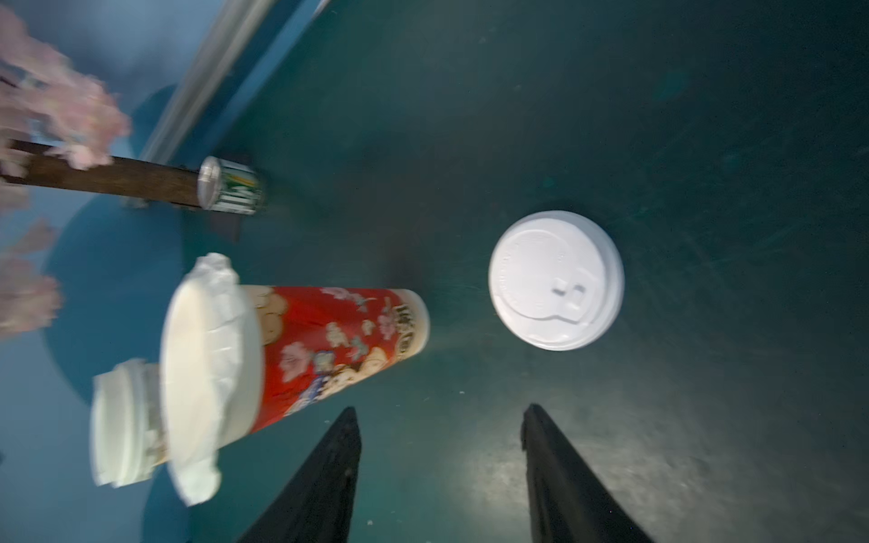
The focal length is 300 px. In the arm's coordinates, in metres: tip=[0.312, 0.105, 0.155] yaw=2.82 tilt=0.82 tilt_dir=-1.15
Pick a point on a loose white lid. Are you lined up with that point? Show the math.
Loose white lid: pixel (556, 280)
Spot straight below the gripper: (560, 351)
Error right in the picture ≈ 0.003 m
Error up in the picture ≈ 0.047 m
Picture right, in the arm's axes = (cos(yaw), sin(yaw)) = (cos(2.82), sin(2.82)) = (-0.949, 0.316)
Picture up, in the arm's axes = (-sin(yaw), cos(yaw)) = (-0.316, -0.949)
Move = error right · picture right + error up · picture up = 0.003 · (-0.949, 0.316) + 0.047 · (-0.316, -0.949) = (-0.018, -0.044) m
Goal = tip + move = (0.312, 0.105) + (-0.018, -0.044) = (0.294, 0.061) m
Length of the move = √((-0.018)² + (-0.044)²) = 0.048 m
Lined up (within 0.02 m)? 0.048 ≥ 0.02, so no
